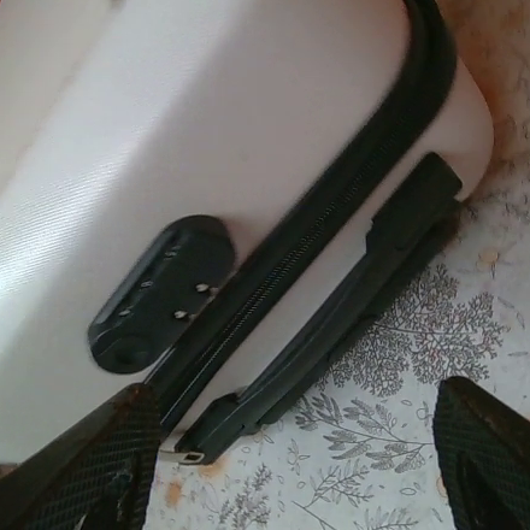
### Drawing a vertical line through the black combination lock, how many of the black side handle and the black combination lock lie strictly to its right in the picture: none or one?
a. one
b. none
a

### In standard pixel coordinates, does the black side handle have a smaller x-coordinate than the black combination lock?
a. no
b. yes
a

